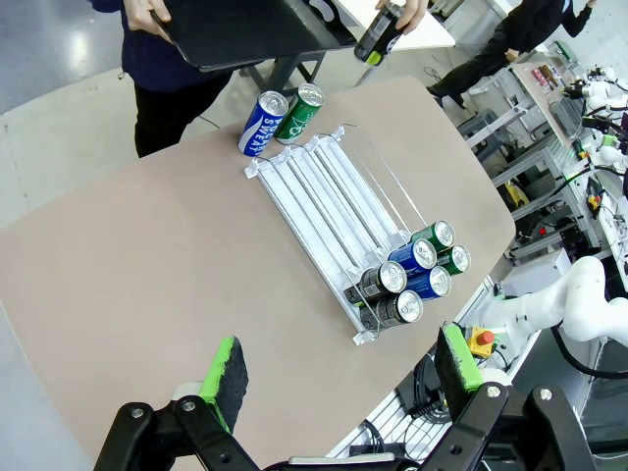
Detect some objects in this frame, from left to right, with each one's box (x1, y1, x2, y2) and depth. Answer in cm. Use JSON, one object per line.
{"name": "blue soda can", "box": [238, 91, 288, 157], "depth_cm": 55.0}
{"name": "green soda can", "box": [275, 83, 325, 144], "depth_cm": 58.8}
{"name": "blue soda can", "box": [388, 238, 437, 275], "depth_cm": 56.2}
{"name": "blue soda can", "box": [406, 266, 451, 300], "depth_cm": 55.9}
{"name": "green soda can", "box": [411, 220, 455, 253], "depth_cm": 60.0}
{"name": "green soda can", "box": [437, 245, 471, 276], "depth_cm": 59.7}

